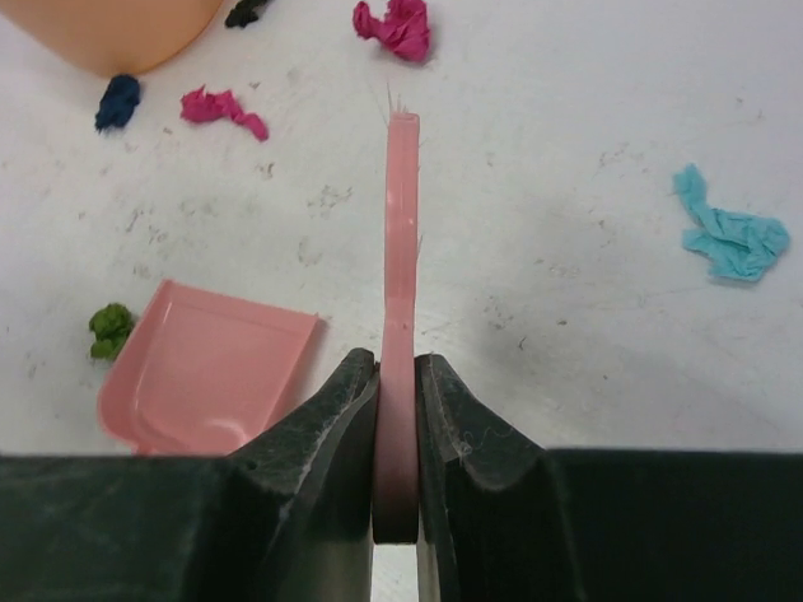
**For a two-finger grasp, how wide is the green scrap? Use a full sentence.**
From the image, the width of the green scrap is estimated at 3.0 cm.

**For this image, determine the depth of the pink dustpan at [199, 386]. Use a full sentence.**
Looking through the camera, the pink dustpan at [199, 386] is about 40.9 cm away.

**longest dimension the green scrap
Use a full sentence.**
The maximum extent of the green scrap is roughly 4.5 cm.

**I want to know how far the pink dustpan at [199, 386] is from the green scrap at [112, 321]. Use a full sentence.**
The 3D distance between the pink dustpan at [199, 386] and the green scrap at [112, 321] comes to 9.1 cm.

